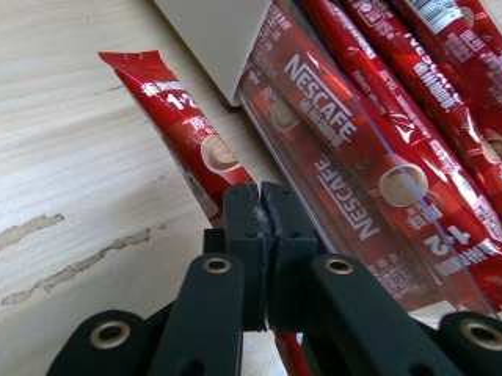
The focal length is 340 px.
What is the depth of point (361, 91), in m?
0.129
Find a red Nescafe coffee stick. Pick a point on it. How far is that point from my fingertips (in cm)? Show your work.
Where the fingertips would meet: pixel (255, 210), depth ≈ 11.4 cm
Red Nescafe coffee stick: pixel (212, 169), depth ≈ 10.2 cm
Forward = object depth - fingertip depth = 10.2 - 11.4 = -1.2 cm
Right of the fingertips ≈ -1.4 cm
Down from the fingertips ≈ -1.3 cm
Total distance = √(forward² + right² + down²) = √((-1.2)² + (-1.4)² + (-1.3)²) = 2.3 cm
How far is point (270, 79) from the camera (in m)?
0.146
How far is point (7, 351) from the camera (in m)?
0.119
